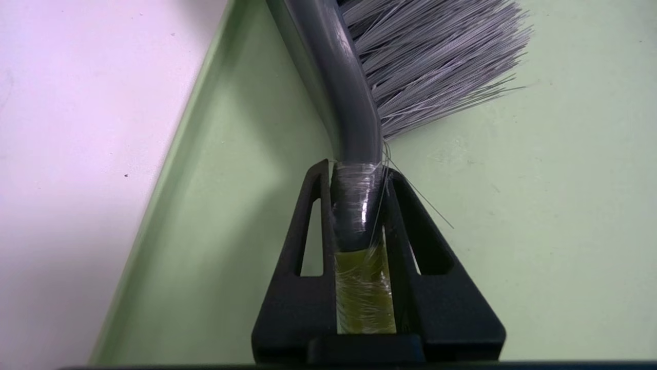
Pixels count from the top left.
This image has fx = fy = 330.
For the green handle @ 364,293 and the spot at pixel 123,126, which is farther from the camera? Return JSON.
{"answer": "spot at pixel 123,126"}
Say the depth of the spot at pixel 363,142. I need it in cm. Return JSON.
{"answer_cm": 12.0}
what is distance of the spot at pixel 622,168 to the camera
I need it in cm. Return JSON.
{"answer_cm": 16.6}
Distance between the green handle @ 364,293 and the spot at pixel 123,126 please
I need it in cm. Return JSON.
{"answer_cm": 12.6}
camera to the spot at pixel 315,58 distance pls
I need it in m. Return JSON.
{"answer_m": 0.117}
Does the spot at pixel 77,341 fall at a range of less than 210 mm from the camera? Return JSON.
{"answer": true}
